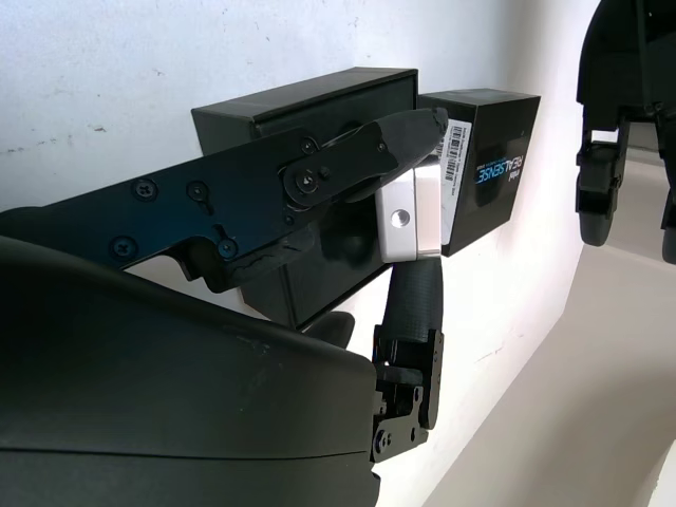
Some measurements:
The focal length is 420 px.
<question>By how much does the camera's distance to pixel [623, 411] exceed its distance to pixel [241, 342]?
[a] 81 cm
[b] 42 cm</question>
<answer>[a] 81 cm</answer>
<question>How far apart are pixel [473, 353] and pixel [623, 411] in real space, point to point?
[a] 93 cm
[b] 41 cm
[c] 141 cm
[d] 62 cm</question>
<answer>[d] 62 cm</answer>
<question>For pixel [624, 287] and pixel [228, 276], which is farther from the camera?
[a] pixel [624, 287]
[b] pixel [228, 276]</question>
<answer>[a] pixel [624, 287]</answer>
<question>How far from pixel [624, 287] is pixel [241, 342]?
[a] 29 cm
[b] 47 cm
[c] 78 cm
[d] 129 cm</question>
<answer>[d] 129 cm</answer>
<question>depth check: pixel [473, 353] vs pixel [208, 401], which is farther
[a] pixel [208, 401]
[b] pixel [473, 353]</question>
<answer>[b] pixel [473, 353]</answer>
